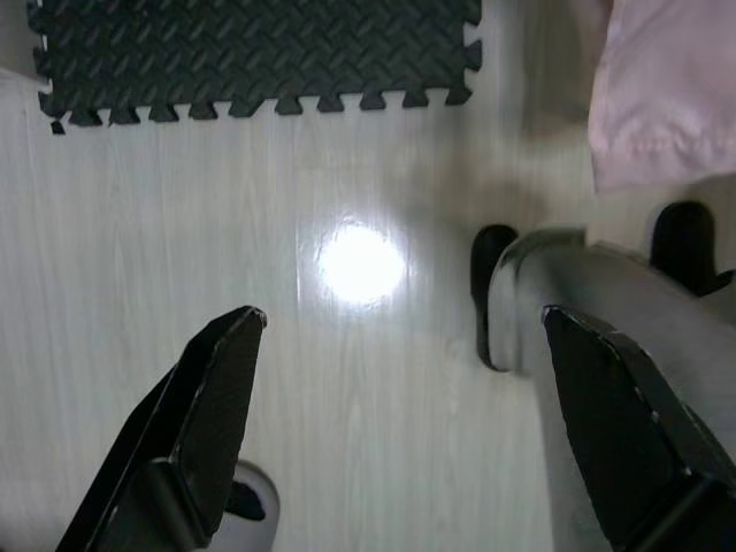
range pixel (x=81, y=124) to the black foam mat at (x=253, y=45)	263 mm
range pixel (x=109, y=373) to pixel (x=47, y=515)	293 mm
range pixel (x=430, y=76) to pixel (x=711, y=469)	571 mm
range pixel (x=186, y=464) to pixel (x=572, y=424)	74 mm
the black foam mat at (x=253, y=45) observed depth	574 mm
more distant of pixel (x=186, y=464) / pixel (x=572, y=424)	Pixel (x=572, y=424)
